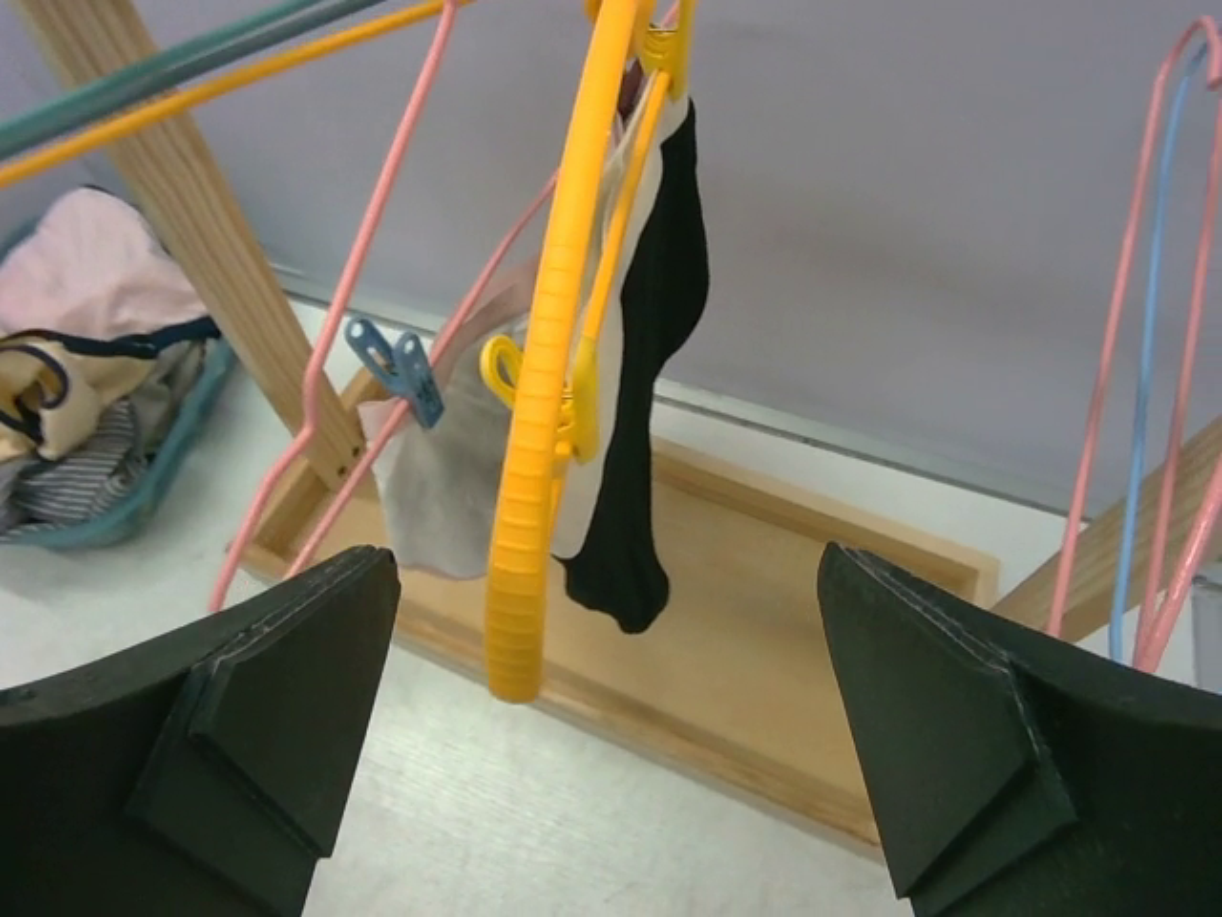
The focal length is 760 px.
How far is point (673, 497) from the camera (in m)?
0.662
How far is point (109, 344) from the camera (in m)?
0.606
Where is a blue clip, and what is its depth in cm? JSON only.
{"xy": [398, 365], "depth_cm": 29.1}
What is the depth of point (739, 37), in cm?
44.8
